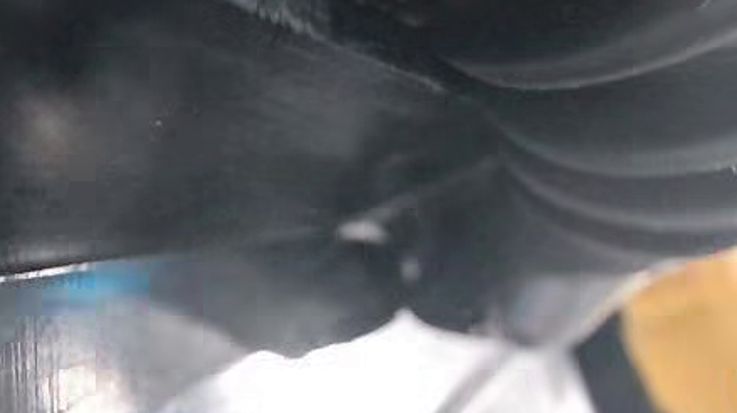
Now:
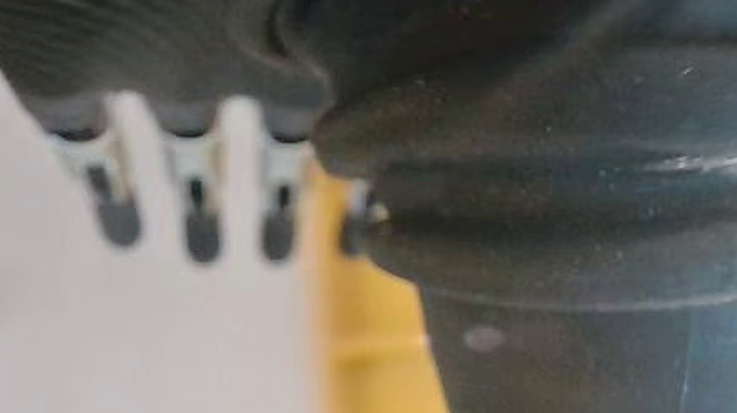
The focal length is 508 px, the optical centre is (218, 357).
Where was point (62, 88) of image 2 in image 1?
moved
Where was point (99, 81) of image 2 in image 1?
moved
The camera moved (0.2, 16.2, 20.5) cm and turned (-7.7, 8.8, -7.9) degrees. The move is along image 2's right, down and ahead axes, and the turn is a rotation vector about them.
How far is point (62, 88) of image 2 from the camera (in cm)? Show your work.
Same point in image 1: it moved, so can't triangulate
Depth by eye ≈ 8.6 cm
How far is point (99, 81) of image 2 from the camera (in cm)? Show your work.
Same point in image 1: it moved, so can't triangulate
Depth by eye ≈ 8.5 cm
